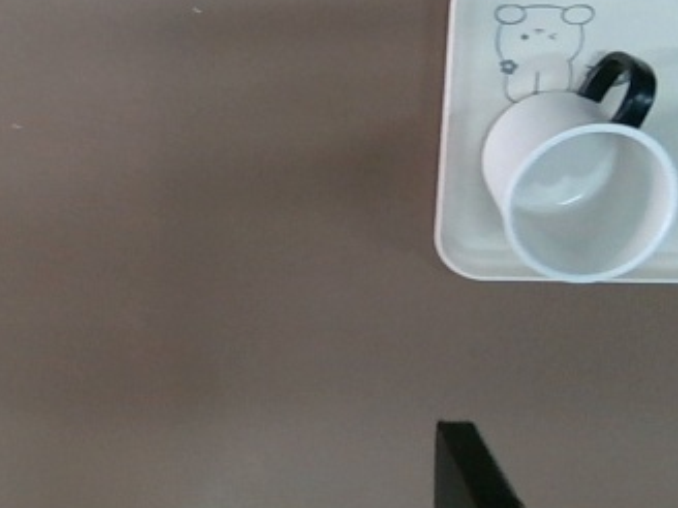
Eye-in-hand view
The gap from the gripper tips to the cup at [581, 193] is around 43 centimetres.
